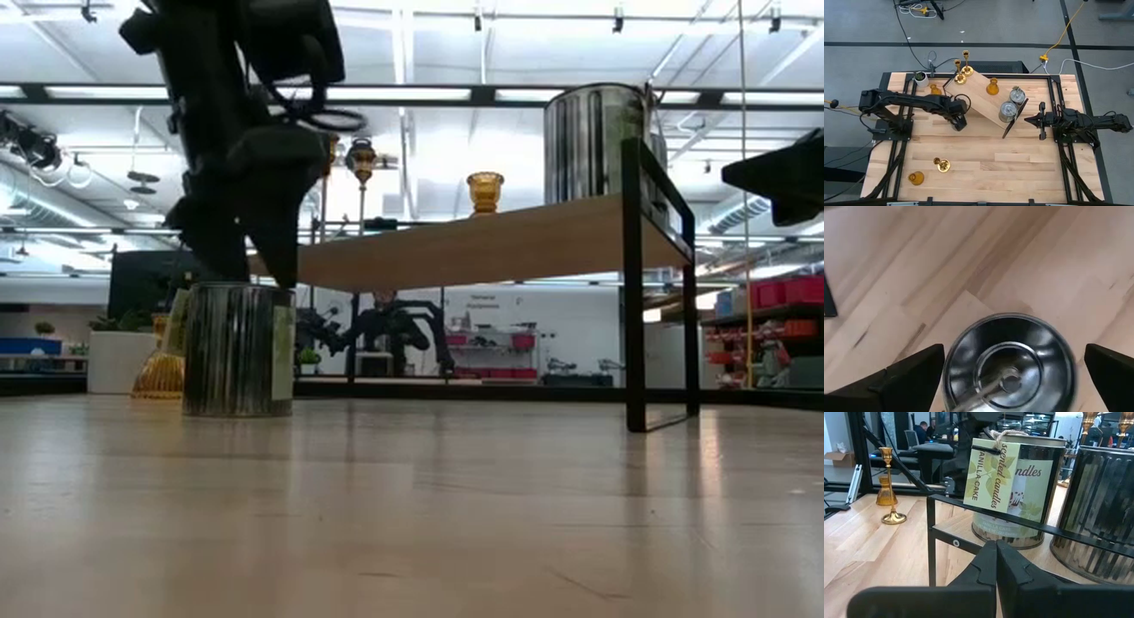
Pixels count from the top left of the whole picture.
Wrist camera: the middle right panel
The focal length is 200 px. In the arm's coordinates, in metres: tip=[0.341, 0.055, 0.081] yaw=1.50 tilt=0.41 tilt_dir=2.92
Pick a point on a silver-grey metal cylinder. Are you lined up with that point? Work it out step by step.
Silver-grey metal cylinder: at (1009, 370)
Where the gripper would land: (1016, 353)
Gap right in the picture ≈ -0.003 m
Gap up in the picture ≈ -0.009 m
Picture right, in the arm's axes = (cos(yaw), sin(yaw)) = (cos(1.50), sin(1.50)) = (0.071, 0.997)
Picture up, in the arm's axes = (-sin(yaw), cos(yaw)) = (-0.997, 0.071)
Move = gap right × picture right + gap up × picture up = -0.003 × (0.071, 0.997) + (-0.009) × (-0.997, 0.071) = (0.009, -0.004) m
Goal = tip + move = (0.341, 0.055) + (0.009, -0.004) = (0.350, 0.051) m
Length of the move = √(0.009² + (-0.004)²) = 0.010 m
Lined up (within 0.02 m)? 0.010 < 0.02, so yes
